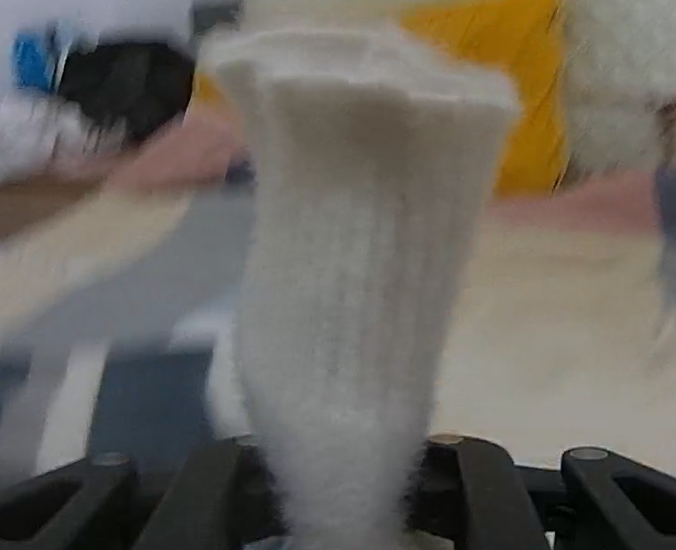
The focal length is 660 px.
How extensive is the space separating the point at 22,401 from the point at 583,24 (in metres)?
0.932

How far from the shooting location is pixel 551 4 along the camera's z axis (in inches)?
35.76

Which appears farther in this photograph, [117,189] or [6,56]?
[6,56]

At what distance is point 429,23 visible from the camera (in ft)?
3.136

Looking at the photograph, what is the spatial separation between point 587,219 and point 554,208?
54 millimetres

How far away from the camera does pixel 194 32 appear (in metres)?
1.398

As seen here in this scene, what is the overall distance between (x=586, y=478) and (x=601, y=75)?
1004mm

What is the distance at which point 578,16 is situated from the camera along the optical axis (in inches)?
37.00

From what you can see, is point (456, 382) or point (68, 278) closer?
point (456, 382)

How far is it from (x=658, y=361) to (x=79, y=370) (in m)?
0.458

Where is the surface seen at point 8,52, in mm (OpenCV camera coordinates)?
(-727, -483, 1270)

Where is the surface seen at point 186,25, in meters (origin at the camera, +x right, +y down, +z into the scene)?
(-0.346, -0.565, 1.403)

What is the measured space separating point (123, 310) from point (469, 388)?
0.340m

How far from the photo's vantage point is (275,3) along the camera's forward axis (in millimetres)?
1167

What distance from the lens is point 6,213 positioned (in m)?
1.220

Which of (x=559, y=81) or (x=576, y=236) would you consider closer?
(x=576, y=236)

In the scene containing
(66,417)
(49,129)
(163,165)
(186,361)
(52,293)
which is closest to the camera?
(66,417)

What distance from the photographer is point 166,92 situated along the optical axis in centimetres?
124.3

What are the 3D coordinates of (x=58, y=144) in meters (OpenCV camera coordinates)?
(-0.539, -0.249, 1.179)

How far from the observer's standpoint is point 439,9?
963 mm

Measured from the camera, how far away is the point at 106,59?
1.292m

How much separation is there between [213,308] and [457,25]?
592 mm

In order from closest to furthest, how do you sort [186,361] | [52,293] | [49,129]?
1. [186,361]
2. [52,293]
3. [49,129]
